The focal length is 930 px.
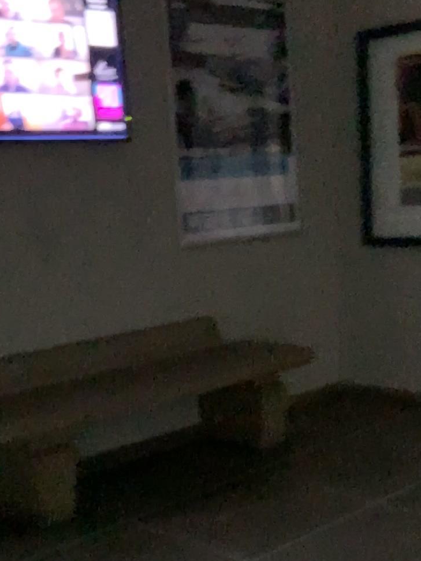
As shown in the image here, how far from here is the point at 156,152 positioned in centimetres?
450

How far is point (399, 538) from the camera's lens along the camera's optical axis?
321 cm

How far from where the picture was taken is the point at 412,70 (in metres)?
4.79

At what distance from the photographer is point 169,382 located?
3994mm

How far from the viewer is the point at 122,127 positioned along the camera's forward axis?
4.32m

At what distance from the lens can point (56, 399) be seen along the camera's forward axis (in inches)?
148

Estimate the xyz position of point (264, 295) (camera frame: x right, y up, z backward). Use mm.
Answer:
(291, -83, -4980)

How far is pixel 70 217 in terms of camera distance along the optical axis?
13.7 feet

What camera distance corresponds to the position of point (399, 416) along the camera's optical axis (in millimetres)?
4696

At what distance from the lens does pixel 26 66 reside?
3.94 metres
